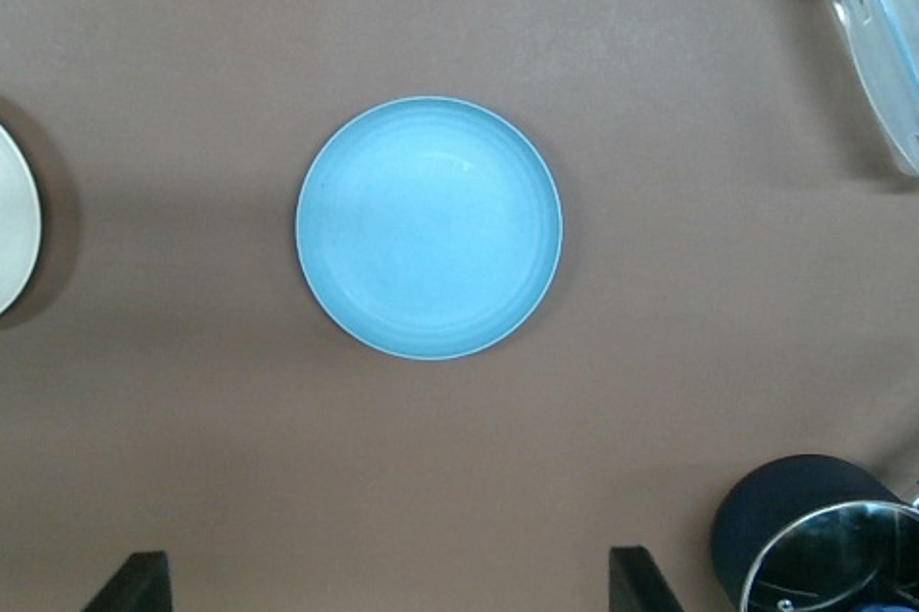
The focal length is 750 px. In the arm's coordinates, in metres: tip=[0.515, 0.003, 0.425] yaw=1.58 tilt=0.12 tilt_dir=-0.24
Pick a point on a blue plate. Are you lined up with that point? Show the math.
Blue plate: pixel (430, 208)
Where the gripper would land: (437, 242)
Error right in the picture: about -0.006 m
Error up in the picture: about 0.026 m
Picture right, in the arm's axes = (cos(yaw), sin(yaw)) = (cos(1.58), sin(1.58)) = (-0.009, 1.000)
Picture up, in the arm's axes = (-sin(yaw), cos(yaw)) = (-1.000, -0.009)
Move = error right * picture right + error up * picture up = -0.006 * (-0.009, 1.000) + 0.026 * (-1.000, -0.009) = (-0.026, -0.006) m
New position = tip + move = (0.515, 0.003) + (-0.026, -0.006) = (0.489, -0.003) m
Length of the move = sqrt((-0.026)^2 + (-0.006)^2) = 0.027 m
Lined up (within 0.02 m)? 0.027 >= 0.02, so no
